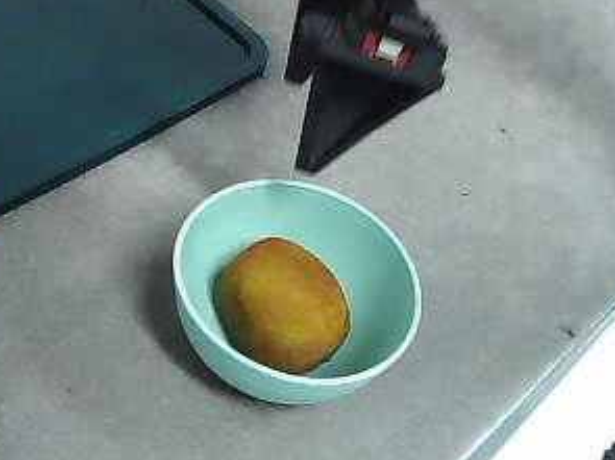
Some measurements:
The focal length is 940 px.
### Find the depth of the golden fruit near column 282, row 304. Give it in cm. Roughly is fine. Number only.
45

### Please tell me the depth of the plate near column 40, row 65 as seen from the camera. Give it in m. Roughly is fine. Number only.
0.56

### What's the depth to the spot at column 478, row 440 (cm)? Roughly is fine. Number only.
48

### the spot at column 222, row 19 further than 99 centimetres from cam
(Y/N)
N.

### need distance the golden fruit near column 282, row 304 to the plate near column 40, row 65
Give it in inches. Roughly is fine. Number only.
9

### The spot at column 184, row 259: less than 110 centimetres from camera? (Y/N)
Y.

